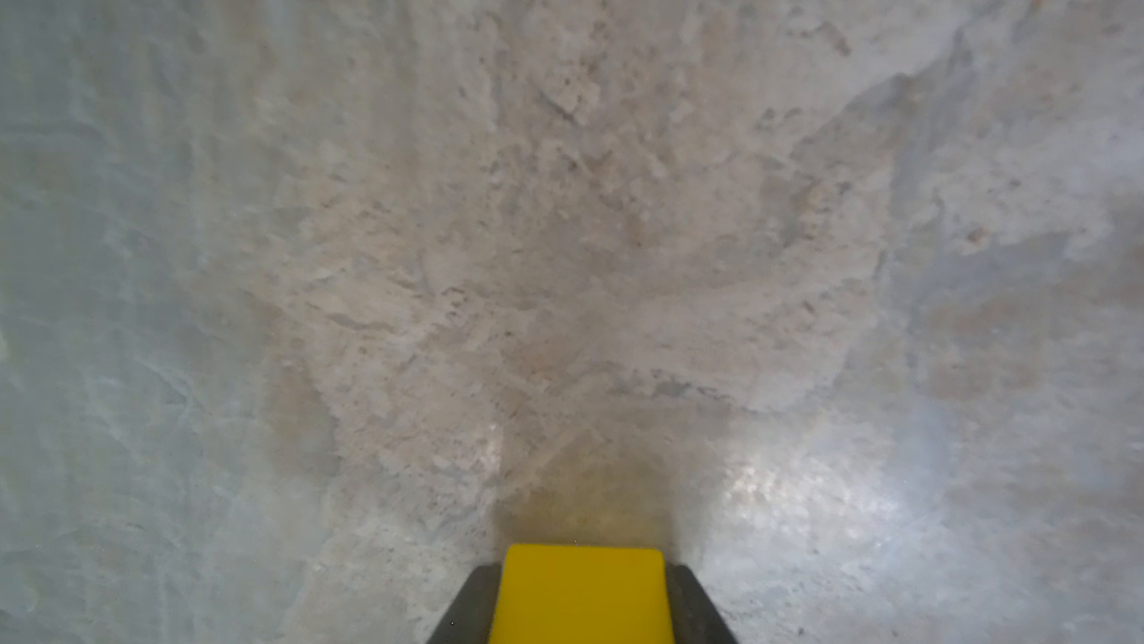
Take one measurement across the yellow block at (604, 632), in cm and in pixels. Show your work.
Real size ≈ 2.9 cm
Edge pixels: (491, 632), (671, 632)
Apparent size = 671 - 491 = 180 px
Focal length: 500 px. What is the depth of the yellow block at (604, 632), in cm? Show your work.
Depth = focal length × real size / apparent size = 500 × 2.9 / 180 = 8.1 cm
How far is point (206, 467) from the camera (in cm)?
10.0
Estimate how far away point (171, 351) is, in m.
0.09
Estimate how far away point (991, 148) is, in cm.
6.9
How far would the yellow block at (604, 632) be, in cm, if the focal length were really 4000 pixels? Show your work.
Depth = focal length × real size / apparent size = 4000 × 2.9 / 180 = 64.4 cm
